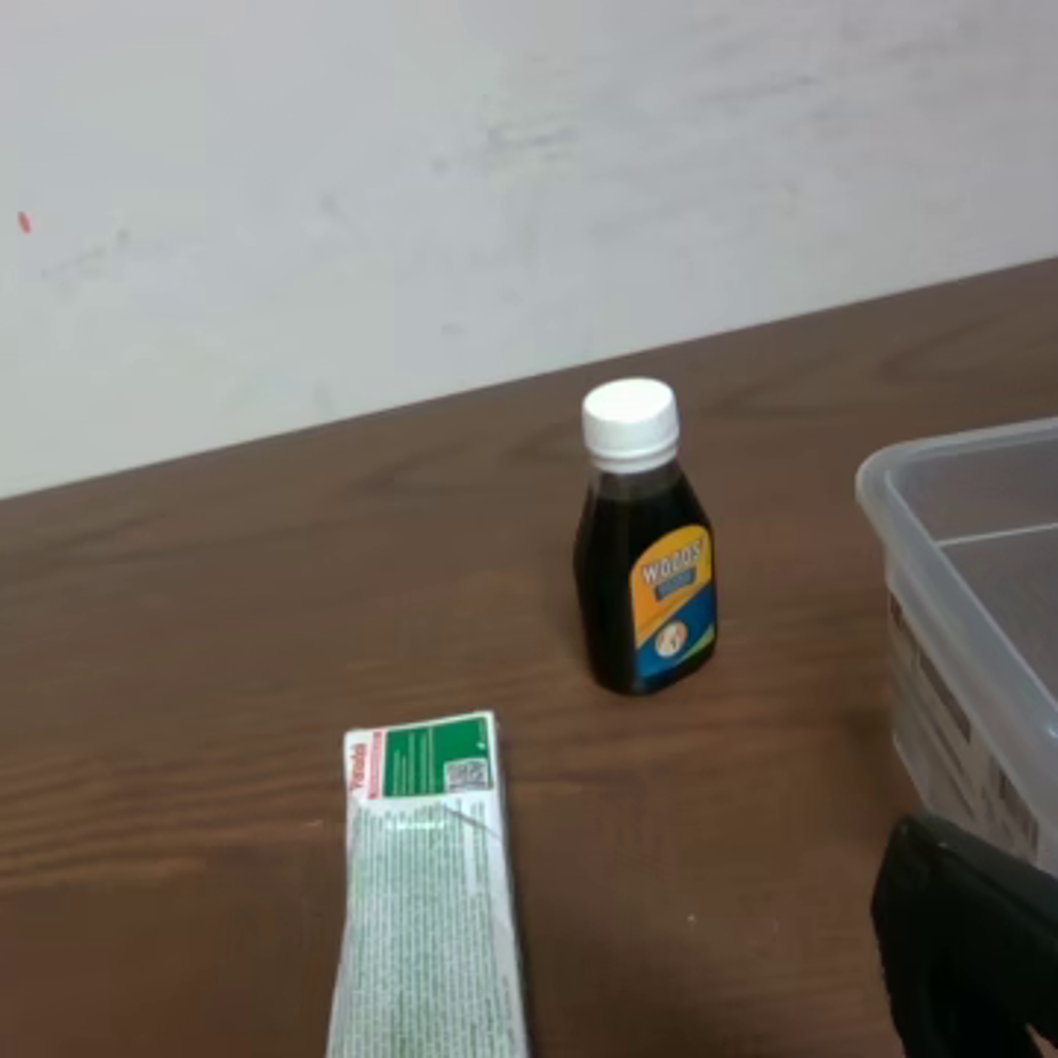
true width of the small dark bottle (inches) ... 2
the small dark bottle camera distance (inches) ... 12
